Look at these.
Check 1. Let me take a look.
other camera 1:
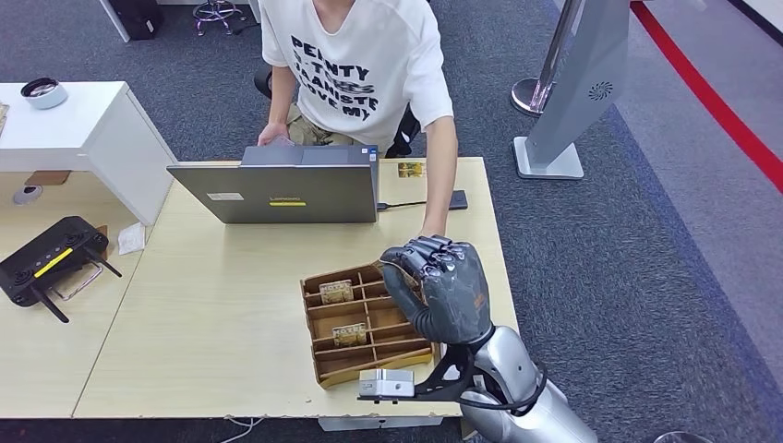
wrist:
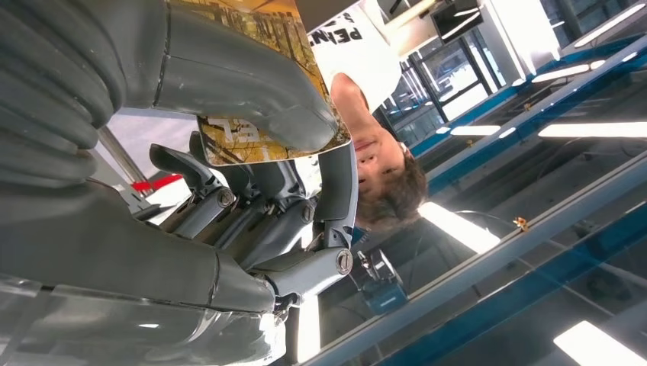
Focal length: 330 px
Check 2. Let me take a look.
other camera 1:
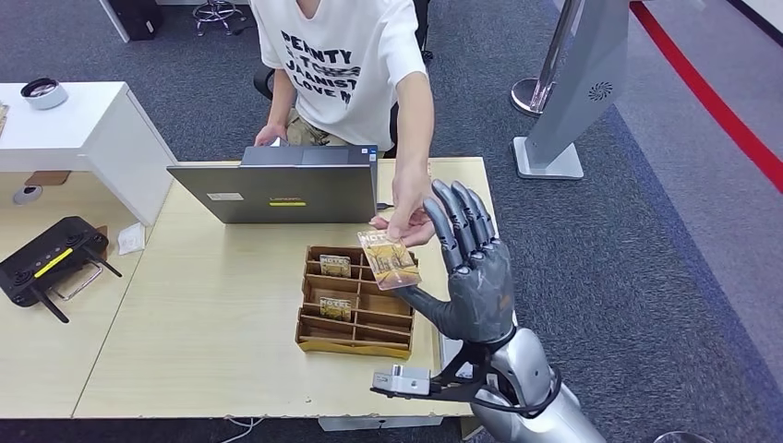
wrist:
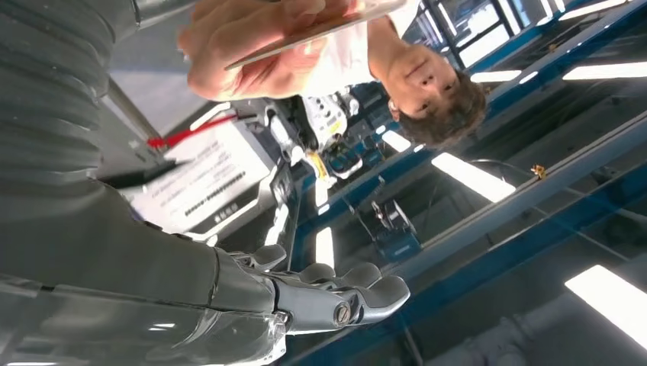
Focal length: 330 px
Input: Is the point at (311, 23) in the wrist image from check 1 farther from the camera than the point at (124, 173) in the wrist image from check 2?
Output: nope
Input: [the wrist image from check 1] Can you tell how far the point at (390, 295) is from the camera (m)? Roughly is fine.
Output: 2.3 meters
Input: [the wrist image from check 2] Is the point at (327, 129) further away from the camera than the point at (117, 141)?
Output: yep
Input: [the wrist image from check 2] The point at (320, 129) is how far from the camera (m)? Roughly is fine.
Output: 2.1 meters
